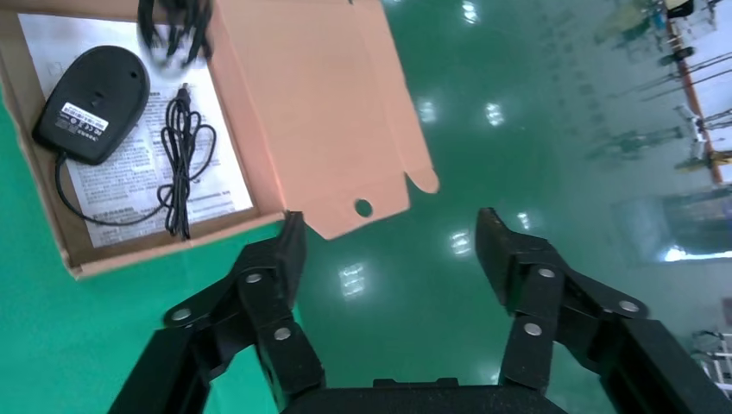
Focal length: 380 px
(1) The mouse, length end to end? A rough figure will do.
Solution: Estimated 11 centimeters.
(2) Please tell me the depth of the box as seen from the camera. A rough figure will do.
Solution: That's 42 centimeters.
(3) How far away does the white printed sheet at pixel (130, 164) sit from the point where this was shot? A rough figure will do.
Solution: Approximately 34 centimeters.
